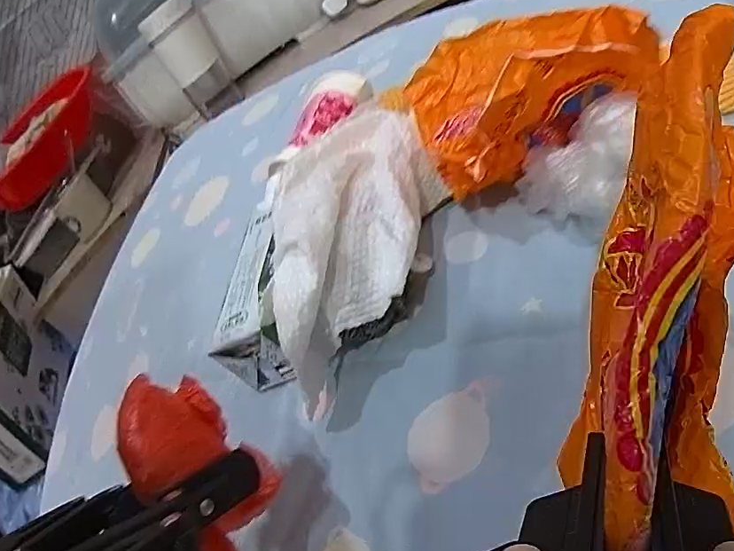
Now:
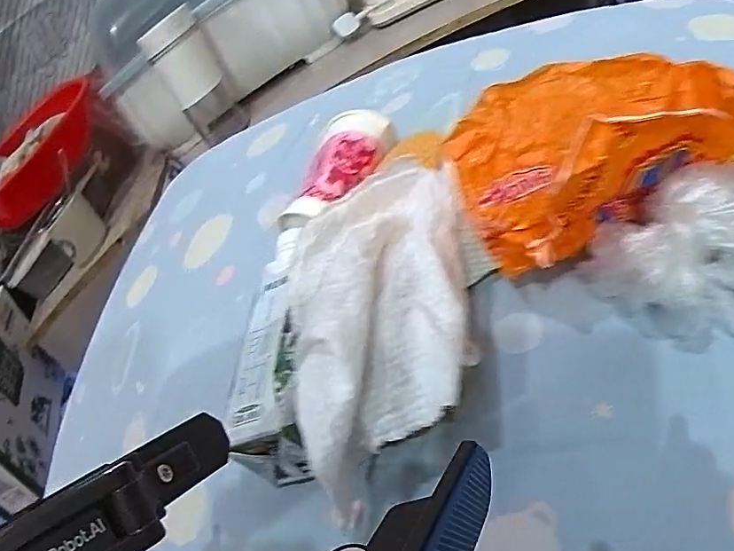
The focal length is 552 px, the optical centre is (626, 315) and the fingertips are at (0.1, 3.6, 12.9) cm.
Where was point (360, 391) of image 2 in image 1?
[325, 285]
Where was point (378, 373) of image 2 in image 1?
[341, 273]
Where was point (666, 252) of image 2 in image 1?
[582, 165]
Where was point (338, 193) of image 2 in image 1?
[317, 139]
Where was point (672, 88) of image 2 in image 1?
[585, 27]
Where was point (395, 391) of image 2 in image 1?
[355, 287]
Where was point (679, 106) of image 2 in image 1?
[591, 43]
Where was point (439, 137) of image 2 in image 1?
[403, 88]
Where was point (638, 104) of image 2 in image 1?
[553, 42]
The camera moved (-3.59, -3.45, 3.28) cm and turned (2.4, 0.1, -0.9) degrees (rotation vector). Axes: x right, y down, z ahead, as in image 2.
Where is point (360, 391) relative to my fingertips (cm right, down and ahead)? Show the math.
In image 1: (325, 285)
Lens distortion: too large to triangulate
Depth ≈ 18.6 cm
Right of the camera ≈ -9.9 cm
Down from the camera ≈ 2.8 cm
From the fingertips = (right, down, depth) - fingertips = (-9.9, 2.8, 18.6) - (0.1, 3.6, 12.9) = (-10.0, -0.8, 5.7) cm
Between the fingers? no
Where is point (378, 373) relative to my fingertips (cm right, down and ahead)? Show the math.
In image 1: (341, 273)
Lens distortion: too large to triangulate
Depth ≈ 19.6 cm
Right of the camera ≈ -9.6 cm
Down from the camera ≈ 2.3 cm
From the fingertips = (right, down, depth) - fingertips = (-9.6, 2.3, 19.6) - (0.1, 3.6, 12.9) = (-9.7, -1.3, 6.7) cm
Between the fingers? no
